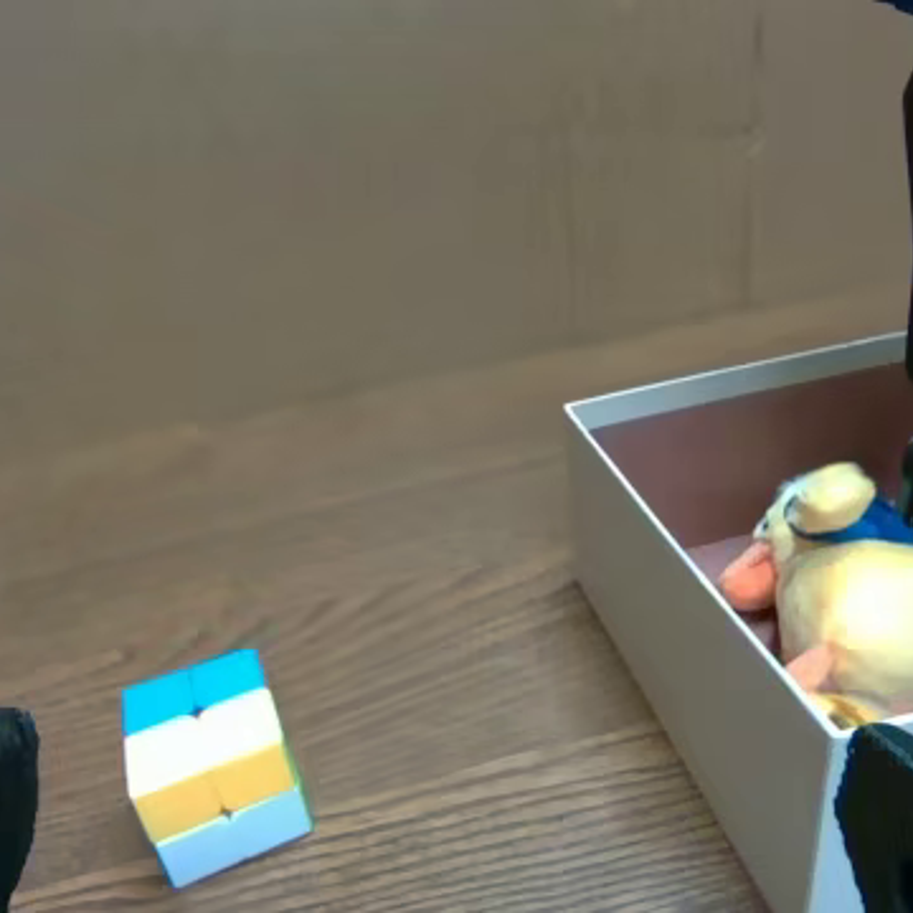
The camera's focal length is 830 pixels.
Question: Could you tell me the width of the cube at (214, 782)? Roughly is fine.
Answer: roughly 2 in

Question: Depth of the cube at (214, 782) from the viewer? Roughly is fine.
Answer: roughly 10 in

